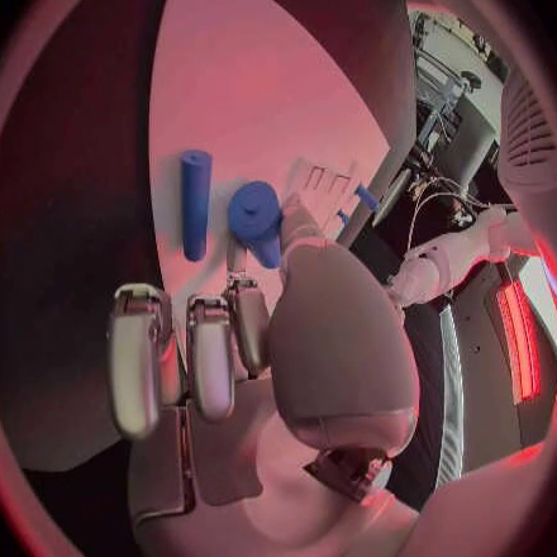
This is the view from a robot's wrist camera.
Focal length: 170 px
more distant of pixel (405, 277) / pixel (233, 223): Pixel (405, 277)
camera depth of pixel (315, 143): 12.1 cm
pixel (179, 267) distance from viewpoint: 10.4 cm
pixel (306, 95) distance to camera: 8.5 cm
pixel (363, 104) distance to camera: 12.3 cm
pixel (304, 170) distance to camera: 12.6 cm
dist pixel (304, 170) to pixel (179, 267): 11.1 cm
